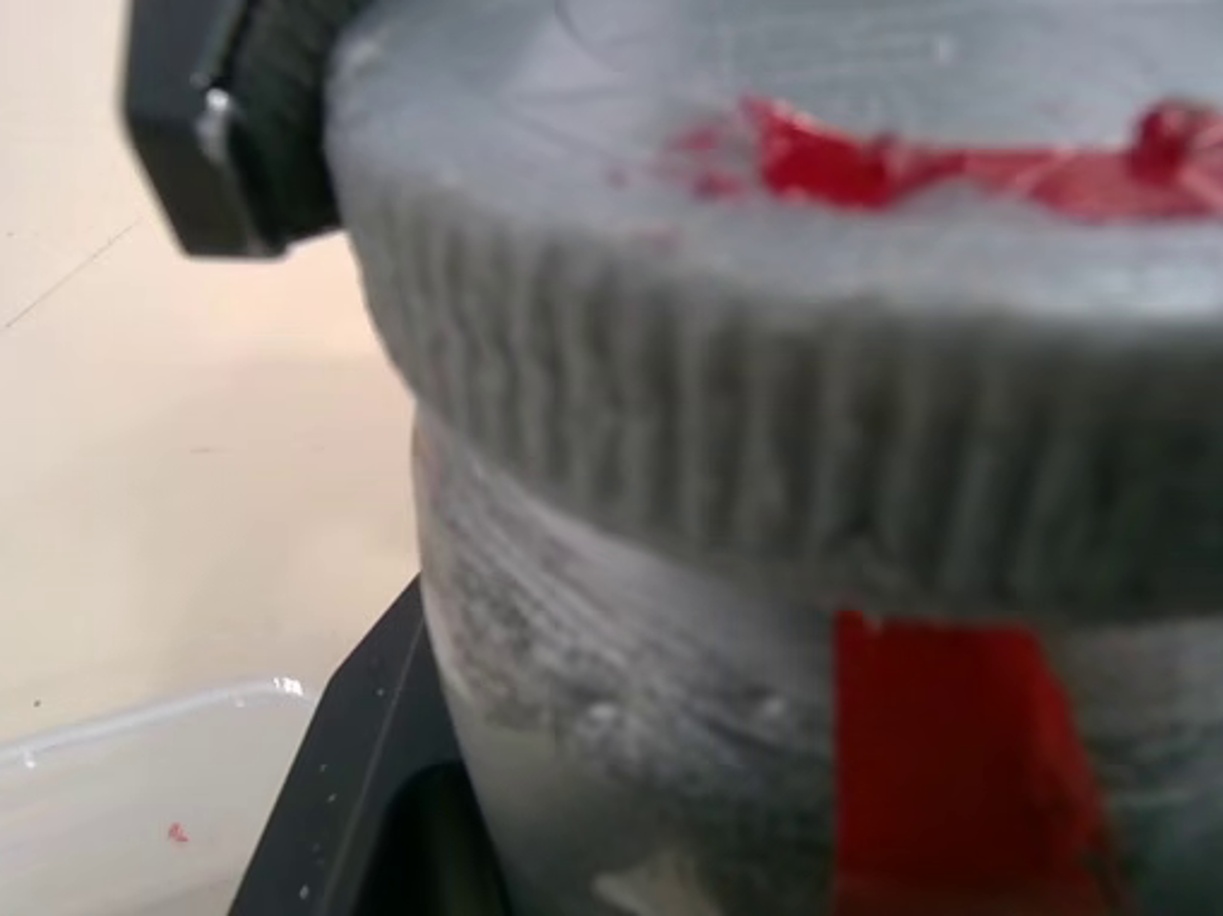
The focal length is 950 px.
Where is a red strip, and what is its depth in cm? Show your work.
Position in the image: (974, 845)
Edges: (837, 803), (1101, 813)
Size in the image = √((1101 − 837)² + (813 − 803)²) = 264 px
True size ≈ 1.6 cm
Distance from the camera = focal length × true size / size in the image = 950 × 1.6 / 264 = 5.8 cm
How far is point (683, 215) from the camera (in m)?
0.049
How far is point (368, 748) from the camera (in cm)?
6.3
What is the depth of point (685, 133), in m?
0.053
